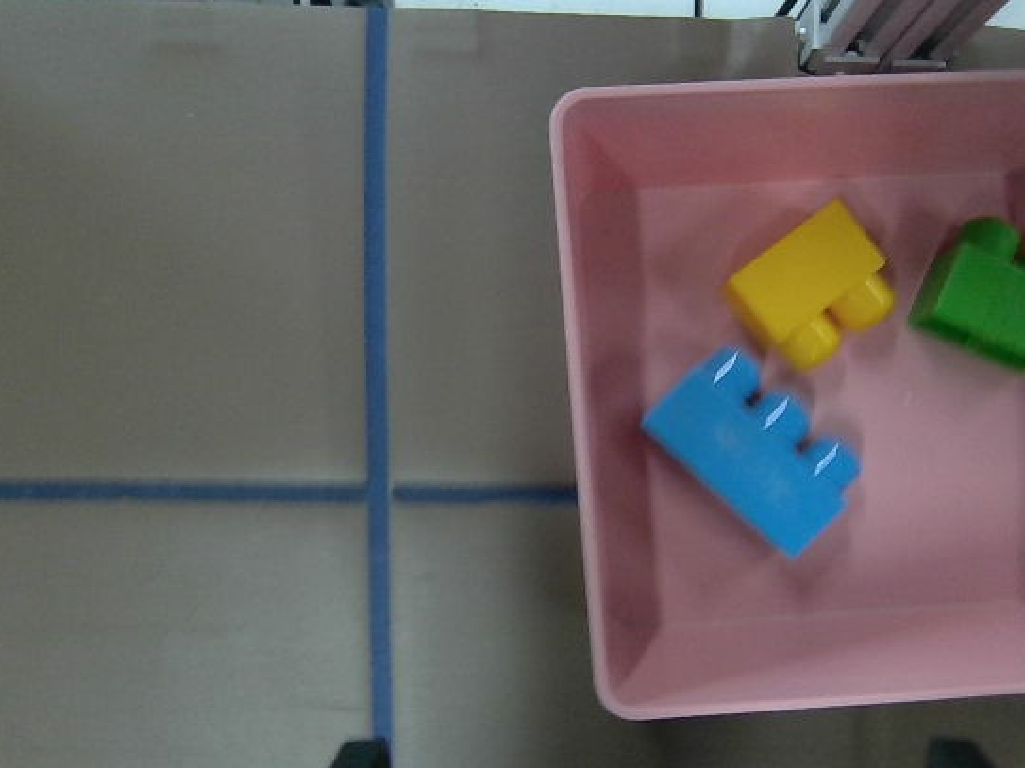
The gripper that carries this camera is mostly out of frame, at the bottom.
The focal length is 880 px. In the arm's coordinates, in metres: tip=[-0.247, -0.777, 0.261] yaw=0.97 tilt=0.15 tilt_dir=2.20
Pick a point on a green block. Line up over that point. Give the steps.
Green block: at (1008, 308)
Where the gripper would land: (610, 600)
Error right in the image: about 0.188 m
Error up in the image: about 0.119 m
Image right, in the arm's axes = (cos(yaw), sin(yaw)) = (cos(0.97), sin(0.97)) = (0.565, 0.825)
Image up, in the arm's axes = (-sin(yaw), cos(yaw)) = (-0.825, 0.565)
Move = error right * image right + error up * image up = 0.188 * (0.565, 0.825) + 0.119 * (-0.825, 0.565) = (0.008, 0.222) m
New position = tip + move = (-0.247, -0.777) + (0.008, 0.222) = (-0.239, -0.555) m
Length of the move = sqrt(0.008^2 + 0.222^2) = 0.222 m
Lined up before the move (within 0.02 m)? 0.222 >= 0.02, so no
